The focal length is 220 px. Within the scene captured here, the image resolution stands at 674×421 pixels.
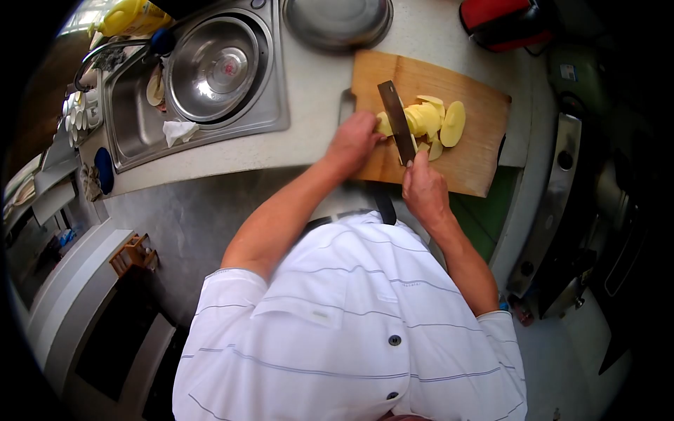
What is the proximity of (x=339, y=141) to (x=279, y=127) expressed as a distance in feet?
0.55

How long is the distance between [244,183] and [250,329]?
130.0 cm

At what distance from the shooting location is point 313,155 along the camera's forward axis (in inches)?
19.02

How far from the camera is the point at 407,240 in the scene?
335mm

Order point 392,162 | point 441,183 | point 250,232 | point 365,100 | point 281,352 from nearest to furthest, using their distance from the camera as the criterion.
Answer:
point 281,352
point 250,232
point 441,183
point 365,100
point 392,162

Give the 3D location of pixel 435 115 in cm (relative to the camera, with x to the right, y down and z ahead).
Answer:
(19.6, -20.1, 35.9)

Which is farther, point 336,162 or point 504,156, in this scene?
point 504,156

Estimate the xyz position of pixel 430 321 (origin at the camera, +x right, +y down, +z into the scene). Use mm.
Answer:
(108, 118, 208)

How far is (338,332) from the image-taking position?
0.18m

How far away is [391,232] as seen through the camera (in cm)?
33.6

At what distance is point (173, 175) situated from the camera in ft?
1.66

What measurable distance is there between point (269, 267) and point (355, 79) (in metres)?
0.38

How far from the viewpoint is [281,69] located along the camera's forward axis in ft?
1.22

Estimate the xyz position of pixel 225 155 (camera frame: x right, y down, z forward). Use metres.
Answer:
(-0.279, -0.157, 0.476)

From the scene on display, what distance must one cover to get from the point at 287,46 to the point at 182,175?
0.45 m

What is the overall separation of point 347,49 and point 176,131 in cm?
47.4

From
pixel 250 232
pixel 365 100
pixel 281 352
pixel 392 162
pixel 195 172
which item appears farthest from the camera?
pixel 195 172

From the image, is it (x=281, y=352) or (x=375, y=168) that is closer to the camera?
(x=281, y=352)

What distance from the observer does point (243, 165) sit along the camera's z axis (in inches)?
19.36

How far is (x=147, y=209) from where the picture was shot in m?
1.41

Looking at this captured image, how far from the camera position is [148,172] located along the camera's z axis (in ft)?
1.66

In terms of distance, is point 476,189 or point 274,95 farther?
point 476,189

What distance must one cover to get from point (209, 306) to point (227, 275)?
5.3 centimetres
